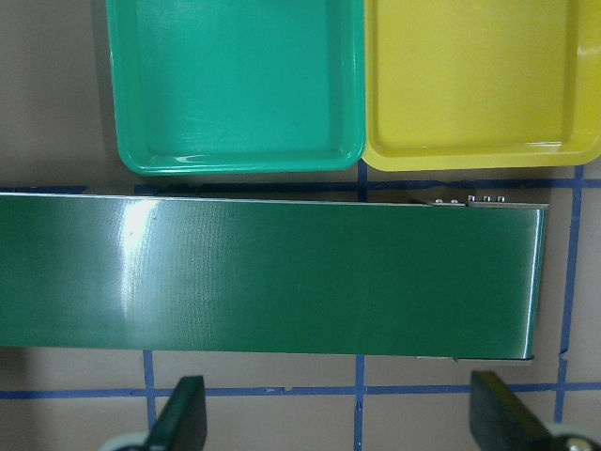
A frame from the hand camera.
Checking: how far is the surface at x=31, y=286 from my camera right now? Measure in mm. Digits only. 417
How far away does the surface at x=275, y=14 sit from the point where this was shot? Measure in mm. Digits only. 445
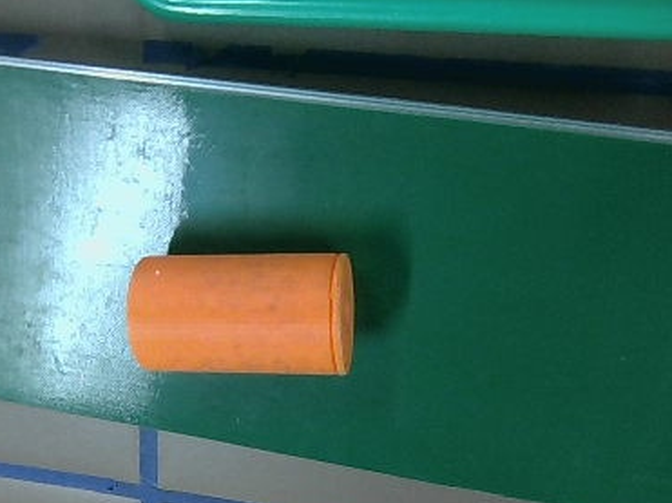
Checking: how far is the surface at x=442, y=232 from my camera right now? Measure in mm. Digits only. 320
How far away does the surface at x=537, y=210 sit from the point where this was shot? Measure in mm. Digits only. 313
